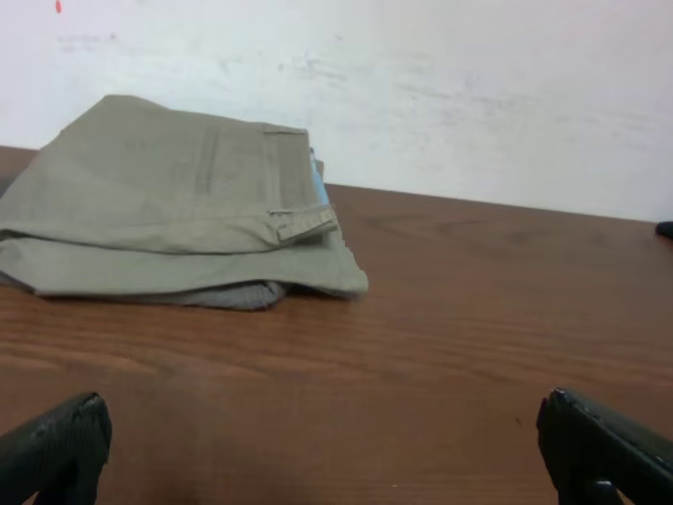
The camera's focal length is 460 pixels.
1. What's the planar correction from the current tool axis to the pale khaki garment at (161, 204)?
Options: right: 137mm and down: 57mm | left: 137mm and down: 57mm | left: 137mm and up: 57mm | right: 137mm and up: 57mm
left: 137mm and down: 57mm
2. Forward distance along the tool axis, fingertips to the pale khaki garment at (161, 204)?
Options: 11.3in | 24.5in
11.3in
